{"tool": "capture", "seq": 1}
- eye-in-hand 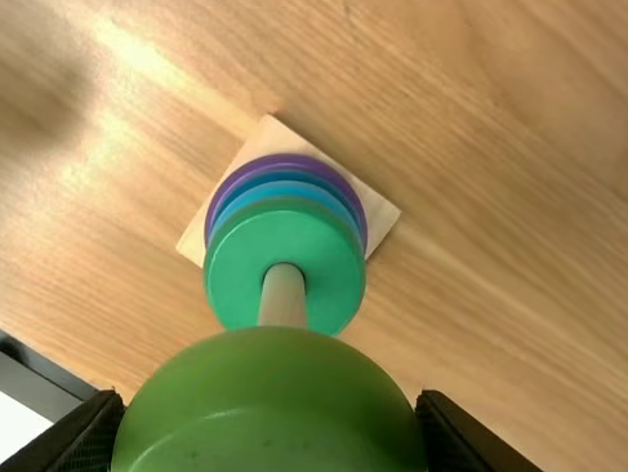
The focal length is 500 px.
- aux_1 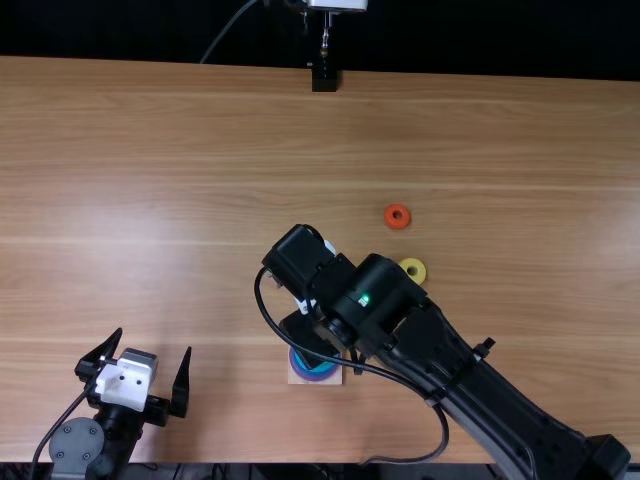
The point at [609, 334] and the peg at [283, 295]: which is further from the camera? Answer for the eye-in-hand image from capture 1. The point at [609, 334]
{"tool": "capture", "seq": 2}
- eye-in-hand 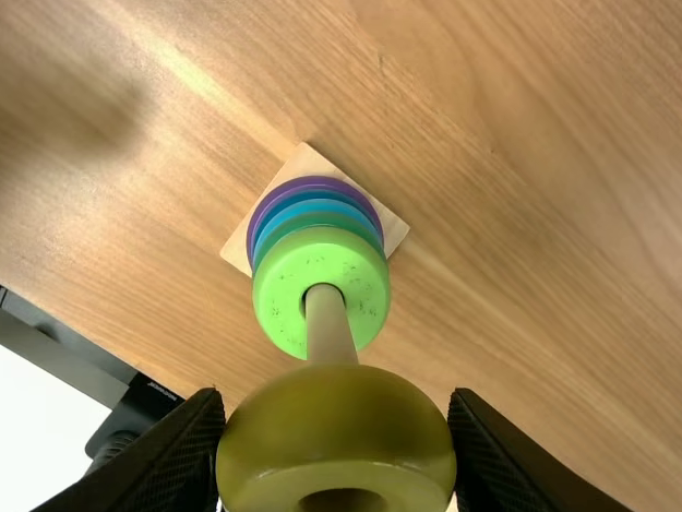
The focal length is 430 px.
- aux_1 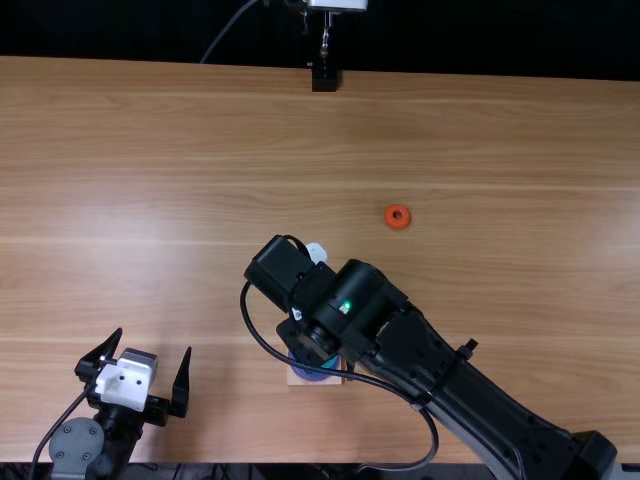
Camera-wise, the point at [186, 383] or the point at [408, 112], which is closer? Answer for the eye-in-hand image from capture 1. The point at [186, 383]
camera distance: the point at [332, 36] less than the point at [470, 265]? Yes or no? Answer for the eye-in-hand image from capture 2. Yes
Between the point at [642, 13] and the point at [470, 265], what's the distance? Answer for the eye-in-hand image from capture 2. 180 millimeters
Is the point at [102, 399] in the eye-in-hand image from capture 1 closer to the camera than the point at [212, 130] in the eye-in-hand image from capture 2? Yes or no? Yes
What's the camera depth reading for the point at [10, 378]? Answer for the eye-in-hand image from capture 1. 304 millimeters
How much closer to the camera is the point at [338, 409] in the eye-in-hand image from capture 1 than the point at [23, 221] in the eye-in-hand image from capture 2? 183 millimeters
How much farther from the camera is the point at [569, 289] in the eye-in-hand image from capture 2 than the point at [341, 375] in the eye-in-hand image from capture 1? 225 millimeters
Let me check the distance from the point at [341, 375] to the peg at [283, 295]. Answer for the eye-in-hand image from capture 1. 88 millimeters
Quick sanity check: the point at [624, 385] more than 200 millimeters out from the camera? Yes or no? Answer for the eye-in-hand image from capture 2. Yes
